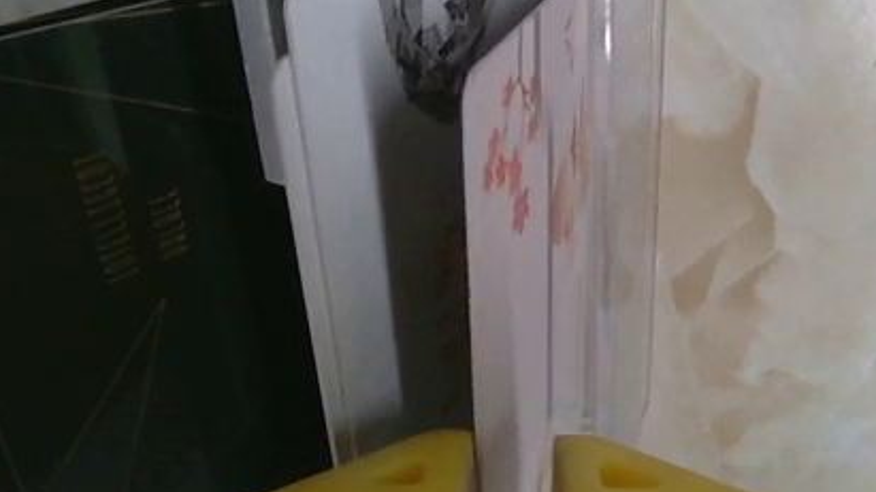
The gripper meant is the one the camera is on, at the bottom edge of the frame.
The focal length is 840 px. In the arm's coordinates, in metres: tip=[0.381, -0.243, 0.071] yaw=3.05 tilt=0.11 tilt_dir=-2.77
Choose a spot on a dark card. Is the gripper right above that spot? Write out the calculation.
Dark card: at (75, 269)
Spot straight below the gripper: (515, 474)
Gap right in the image ≈ -0.044 m
Gap up in the image ≈ 0.027 m
Image right, in the arm's axes = (cos(yaw), sin(yaw)) = (cos(3.05), sin(3.05)) = (-0.996, 0.091)
Image up, in the arm's axes = (-sin(yaw), cos(yaw)) = (-0.091, -0.996)
Move = gap right × image right + gap up × image up = -0.044 × (-0.996, 0.091) + 0.027 × (-0.091, -0.996) = (0.041, -0.031) m
Goal = tip + move = (0.381, -0.243) + (0.041, -0.031) = (0.422, -0.274) m
Distance to move = √(0.041² + (-0.031)²) = 0.051 m
Lined up (within 0.02 m)? 0.051 ≥ 0.02, so no
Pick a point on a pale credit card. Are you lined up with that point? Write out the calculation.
Pale credit card: at (529, 269)
Spot straight below the gripper: (515, 474)
Gap right in the image ≈ 0.002 m
Gap up in the image ≈ 0.023 m
Image right, in the arm's axes = (cos(yaw), sin(yaw)) = (cos(3.05), sin(3.05)) = (-0.996, 0.091)
Image up, in the arm's axes = (-sin(yaw), cos(yaw)) = (-0.091, -0.996)
Move = gap right × image right + gap up × image up = 0.002 × (-0.996, 0.091) + 0.023 × (-0.091, -0.996) = (-0.004, -0.023) m
Goal = tip + move = (0.381, -0.243) + (-0.004, -0.023) = (0.377, -0.266) m
Distance to move = √((-0.004)² + (-0.023)²) = 0.023 m
Lined up (within 0.02 m)? 0.023 ≥ 0.02, so no
